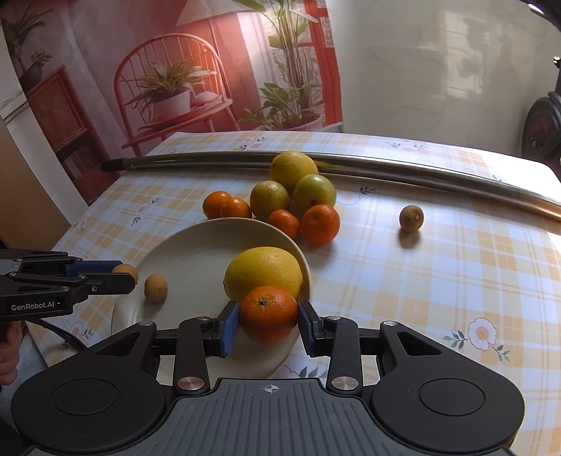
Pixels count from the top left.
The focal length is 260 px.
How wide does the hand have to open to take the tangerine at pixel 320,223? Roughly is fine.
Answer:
About 4 cm, judging by the image.
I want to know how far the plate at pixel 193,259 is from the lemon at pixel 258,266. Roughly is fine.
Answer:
12 cm or so.
